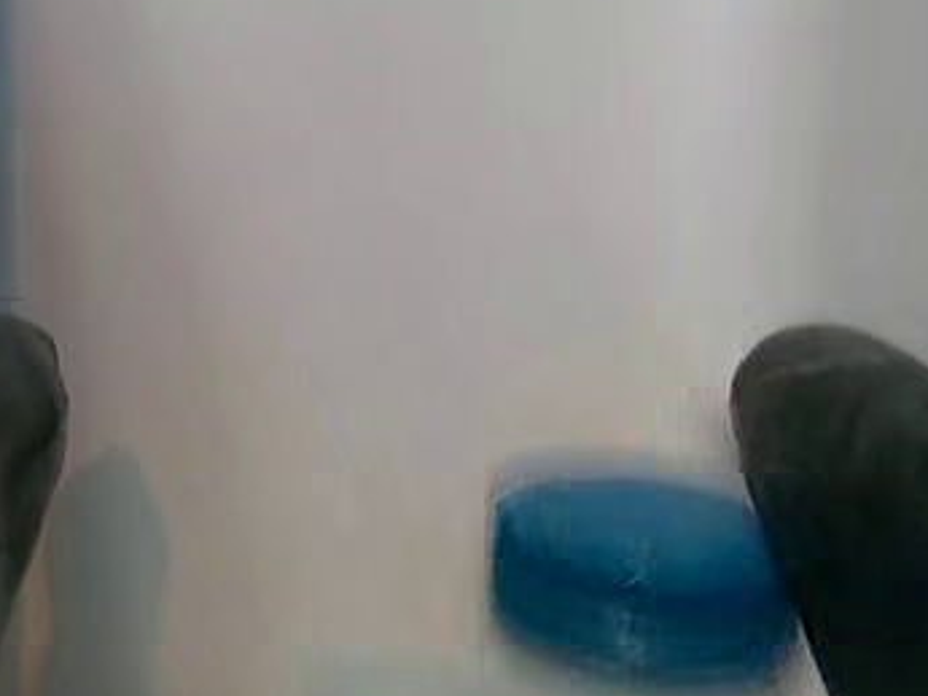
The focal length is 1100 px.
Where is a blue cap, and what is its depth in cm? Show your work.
Location: (636, 565)
Opposite edges: (490, 579), (778, 579)
Size in pixels = 778 − 490 = 288 px
True size ≈ 2.4 cm
Distance = focal length × true size / size in pixels = 1100 × 2.4 / 288 = 9.2 cm
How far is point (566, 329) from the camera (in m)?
0.127
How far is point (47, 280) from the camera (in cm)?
12.1
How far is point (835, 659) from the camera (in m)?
0.081
